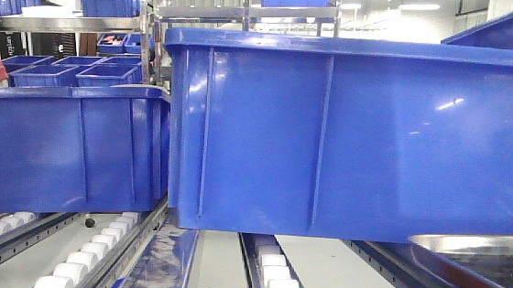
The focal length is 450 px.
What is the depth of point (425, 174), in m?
0.408
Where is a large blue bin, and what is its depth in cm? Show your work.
Position in the image: (339, 130)
Opposite edges: (332, 237), (345, 39)
Span in pixels = sqrt((345 - 332)^2 + (237 - 39)^2) = 198 px
Physical span ≈ 17.2 cm
Distance = focal length * physical span / span in pixels = 450 * 17.2 / 198 = 39.1 cm
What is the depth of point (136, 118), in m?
0.617
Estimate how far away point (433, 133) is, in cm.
39.8
